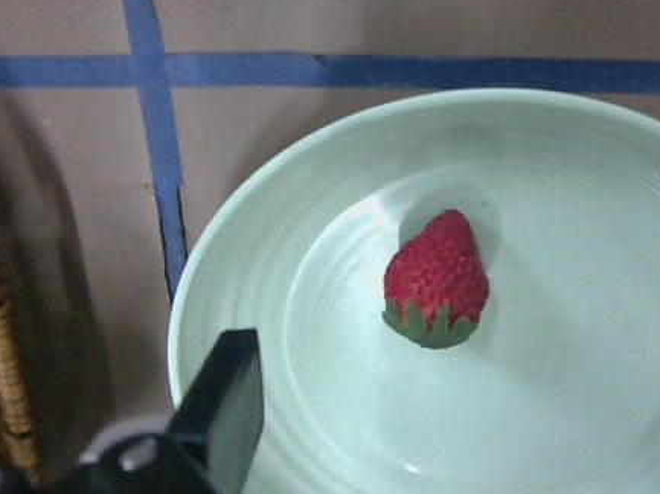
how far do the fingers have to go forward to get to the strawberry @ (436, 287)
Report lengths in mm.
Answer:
Around 34 mm forward.
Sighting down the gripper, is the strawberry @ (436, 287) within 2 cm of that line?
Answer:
yes
